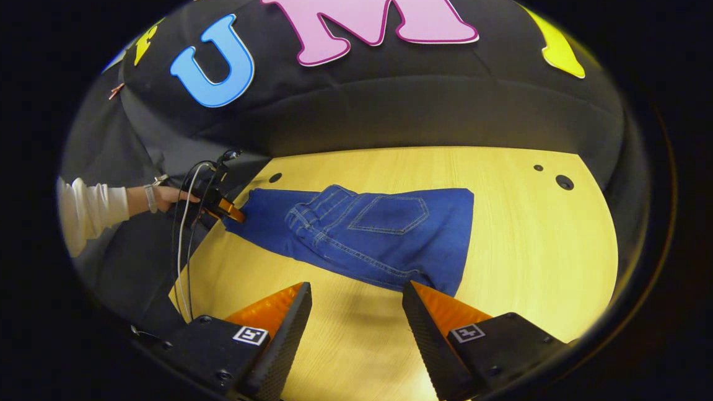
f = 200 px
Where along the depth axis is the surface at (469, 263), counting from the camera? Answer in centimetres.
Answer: About 26.7cm.
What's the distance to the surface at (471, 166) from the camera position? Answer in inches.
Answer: About 16.2in.
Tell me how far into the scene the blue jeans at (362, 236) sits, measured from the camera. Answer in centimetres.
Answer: About 36.7cm.
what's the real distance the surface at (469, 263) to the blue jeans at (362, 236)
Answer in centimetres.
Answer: About 20.0cm.
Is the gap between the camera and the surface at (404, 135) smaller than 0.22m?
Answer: No.
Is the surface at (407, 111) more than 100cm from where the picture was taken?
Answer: No.
